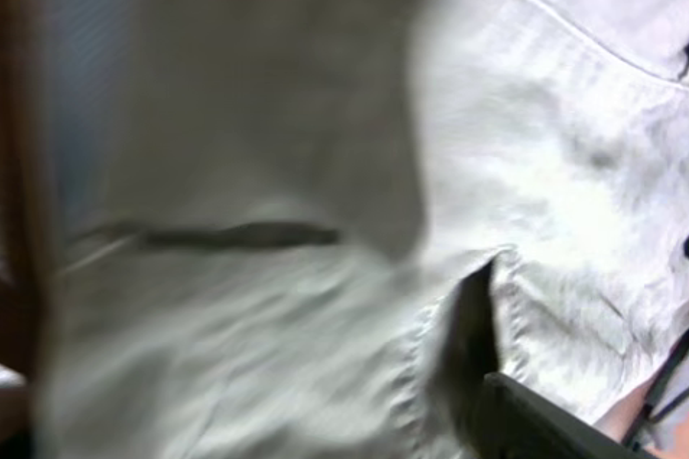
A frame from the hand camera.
find the forward offset of the fabric at [408, 110] from the fingertips along the gripper's axis
A. 69 millimetres
B. 45 millimetres
-> B. 45 millimetres
For the next grasp on the fabric at [408, 110], shift left or shift right?
A. left
B. right
-> B. right
